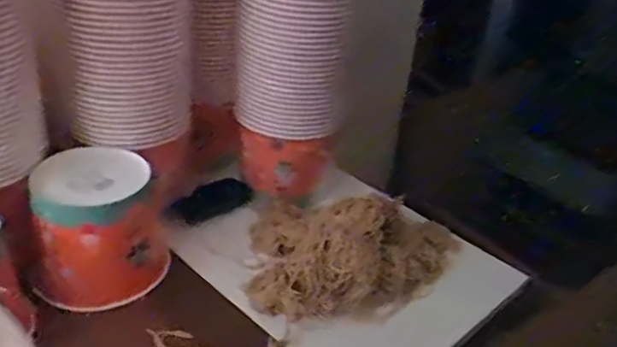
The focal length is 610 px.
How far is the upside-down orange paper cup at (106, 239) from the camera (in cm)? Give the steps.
Endpoints: (98, 146), (98, 311)
Real size ≈ 19.5 cm
Size in pixels = 311 − 146 = 165 px
Distance from the camera = focal length × real size / size in pixels = 610 × 19.5 / 165 = 72.1 cm
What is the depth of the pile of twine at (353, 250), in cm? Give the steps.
Endpoints: (254, 253), (460, 246)
Real size ≈ 26.6 cm
Size in pixels = √((460 − 254)² + (253 − 246)²) = 206 px
Distance from the camera = focal length × real size / size in pixels = 610 × 26.6 / 206 = 78.8 cm
